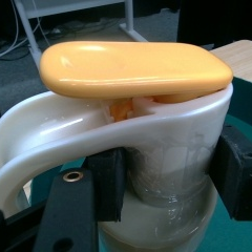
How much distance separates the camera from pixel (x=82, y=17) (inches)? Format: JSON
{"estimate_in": 81.6}
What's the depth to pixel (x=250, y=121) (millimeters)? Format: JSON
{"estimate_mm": 277}
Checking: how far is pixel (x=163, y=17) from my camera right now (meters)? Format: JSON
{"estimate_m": 2.198}
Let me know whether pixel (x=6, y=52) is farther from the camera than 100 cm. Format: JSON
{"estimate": true}
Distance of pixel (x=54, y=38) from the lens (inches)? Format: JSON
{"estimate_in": 76.0}
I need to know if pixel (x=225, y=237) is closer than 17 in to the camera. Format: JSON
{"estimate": true}
